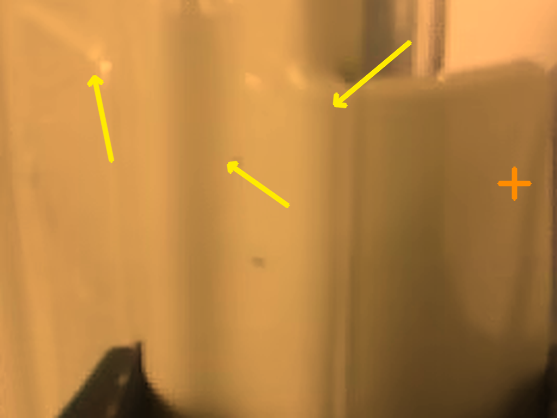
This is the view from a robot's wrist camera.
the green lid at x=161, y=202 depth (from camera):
10.6 cm.
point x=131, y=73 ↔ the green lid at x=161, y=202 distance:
1.4 cm.
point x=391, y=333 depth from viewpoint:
9.7 cm.
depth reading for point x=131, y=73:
10.9 cm.
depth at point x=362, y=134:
9.1 cm.
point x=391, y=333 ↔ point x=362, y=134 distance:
2.0 cm.
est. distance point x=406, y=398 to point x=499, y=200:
2.1 cm.
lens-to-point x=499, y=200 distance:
9.8 cm.
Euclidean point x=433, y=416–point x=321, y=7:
4.2 cm.
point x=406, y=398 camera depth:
10.0 cm.
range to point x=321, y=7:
9.1 cm.
